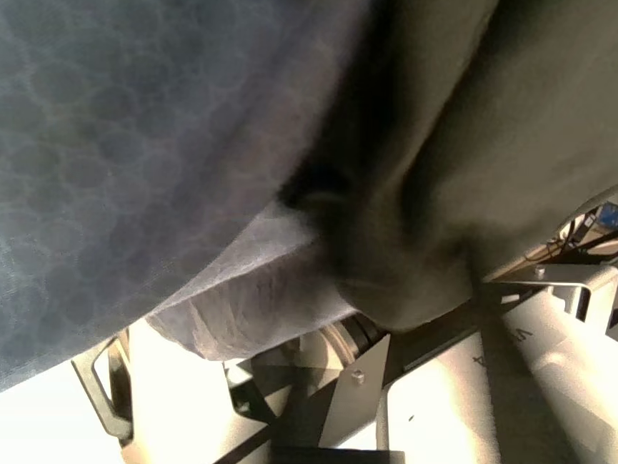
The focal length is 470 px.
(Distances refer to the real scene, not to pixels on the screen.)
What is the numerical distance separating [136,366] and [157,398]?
4.6 centimetres

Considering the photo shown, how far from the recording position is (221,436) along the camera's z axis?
56.6 centimetres

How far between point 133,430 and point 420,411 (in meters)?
0.368

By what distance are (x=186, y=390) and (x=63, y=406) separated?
0.119 m

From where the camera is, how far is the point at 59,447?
1.638ft

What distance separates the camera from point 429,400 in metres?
0.329

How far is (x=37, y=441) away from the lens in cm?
48.3

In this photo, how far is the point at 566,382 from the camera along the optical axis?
0.318 m

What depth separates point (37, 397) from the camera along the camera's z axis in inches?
18.86

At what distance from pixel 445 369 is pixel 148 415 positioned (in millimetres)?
361

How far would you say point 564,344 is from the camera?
346 mm

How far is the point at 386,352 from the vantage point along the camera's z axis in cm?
35.9

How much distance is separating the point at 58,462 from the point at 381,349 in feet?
1.222

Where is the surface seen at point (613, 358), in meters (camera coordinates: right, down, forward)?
(0.231, 0.096, 0.328)

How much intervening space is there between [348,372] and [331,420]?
0.046m

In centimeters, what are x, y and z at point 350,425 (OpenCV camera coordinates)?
(2.8, 13.0, 30.9)

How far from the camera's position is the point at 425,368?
34.1 centimetres

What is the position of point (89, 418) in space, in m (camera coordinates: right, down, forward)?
(-0.232, 0.199, 0.514)
